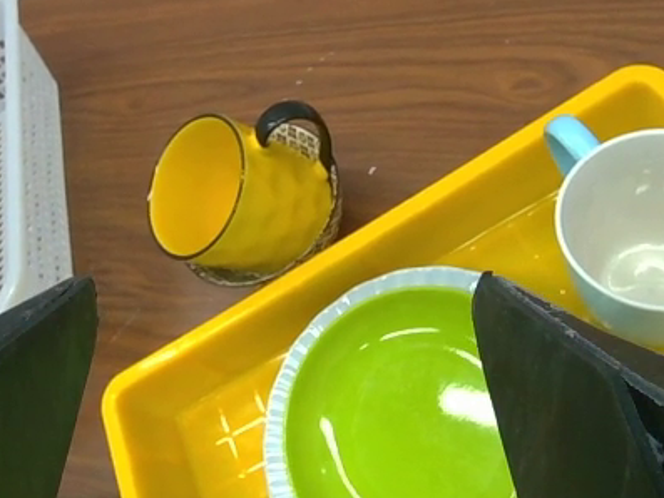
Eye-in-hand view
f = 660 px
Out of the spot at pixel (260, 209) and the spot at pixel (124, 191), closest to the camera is the spot at pixel (260, 209).
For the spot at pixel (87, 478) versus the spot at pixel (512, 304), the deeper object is the spot at pixel (87, 478).
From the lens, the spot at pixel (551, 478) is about 110 mm away.
